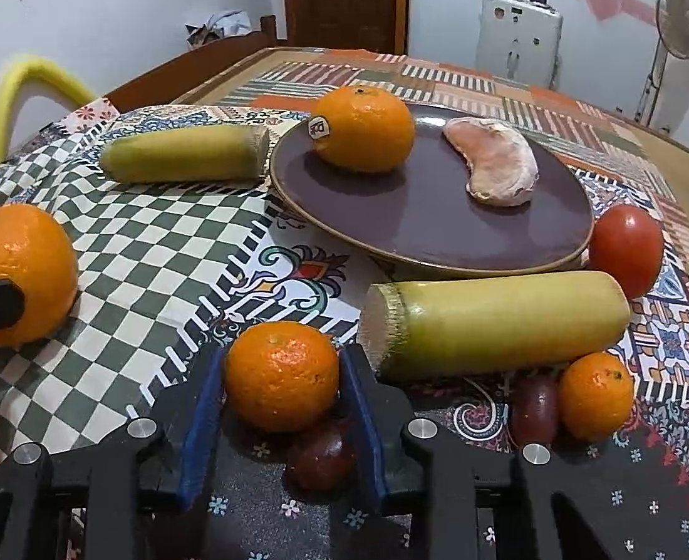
Q: If you measured from the camera, would the dark plum located at [321, 454] or the spot at pixel [20, 176] be closer? Tell me briefly.
A: The dark plum located at [321, 454].
Q: If you measured from the camera, would the pale pomelo segment located at [498, 163] or the small orange located at [282, 374] be closer? Tell me briefly.
A: The small orange.
Q: If you measured from the camera, would the large orange located at [10, 273] or the spot at pixel [585, 141] be closer? Tell me briefly.
A: The large orange located at [10, 273].
Q: If you measured from the camera, would the spot at pixel [576, 245] or the dark purple plate located at [421, 217] be closer? Tell me briefly.
A: The spot at pixel [576, 245].
